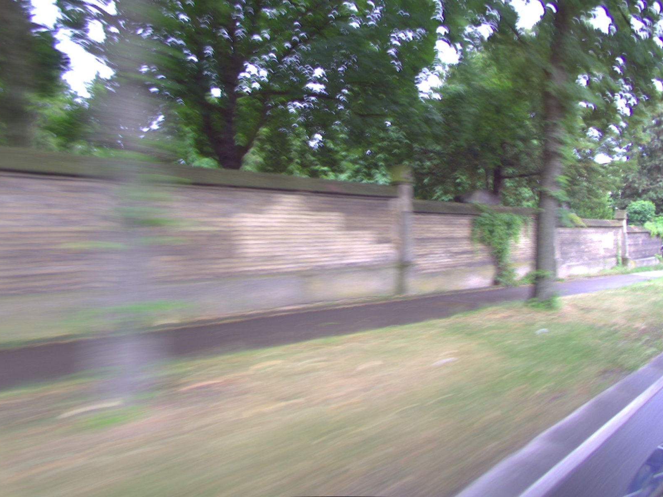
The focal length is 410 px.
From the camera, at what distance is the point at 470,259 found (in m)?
12.3

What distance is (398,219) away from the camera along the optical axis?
10.2 meters

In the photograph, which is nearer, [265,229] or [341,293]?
[265,229]

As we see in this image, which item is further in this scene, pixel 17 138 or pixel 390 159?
pixel 17 138

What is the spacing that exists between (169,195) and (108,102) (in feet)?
12.9

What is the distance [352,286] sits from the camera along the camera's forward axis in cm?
924

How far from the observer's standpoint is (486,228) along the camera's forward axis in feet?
41.0

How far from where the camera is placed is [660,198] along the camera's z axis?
27486mm

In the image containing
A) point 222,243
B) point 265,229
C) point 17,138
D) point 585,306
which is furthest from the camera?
point 17,138

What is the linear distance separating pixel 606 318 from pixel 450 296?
3761 millimetres

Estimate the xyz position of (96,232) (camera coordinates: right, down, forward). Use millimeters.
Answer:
(-3447, -229, 6105)

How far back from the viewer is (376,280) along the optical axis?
31.8 feet

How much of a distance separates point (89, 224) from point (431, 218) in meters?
7.99

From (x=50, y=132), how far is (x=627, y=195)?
3690cm

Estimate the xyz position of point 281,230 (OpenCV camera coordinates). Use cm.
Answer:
(-97, -34, 810)

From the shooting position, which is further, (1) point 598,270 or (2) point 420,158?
(1) point 598,270

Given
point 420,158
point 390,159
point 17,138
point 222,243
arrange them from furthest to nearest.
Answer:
point 17,138
point 390,159
point 420,158
point 222,243

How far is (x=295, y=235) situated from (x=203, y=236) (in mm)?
1894

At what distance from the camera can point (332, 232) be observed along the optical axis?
892 cm

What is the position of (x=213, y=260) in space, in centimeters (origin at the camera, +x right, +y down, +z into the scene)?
(-206, 21, 722)

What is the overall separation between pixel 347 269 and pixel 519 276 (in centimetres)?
779

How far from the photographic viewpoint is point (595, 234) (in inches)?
734

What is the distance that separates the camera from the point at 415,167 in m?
18.6
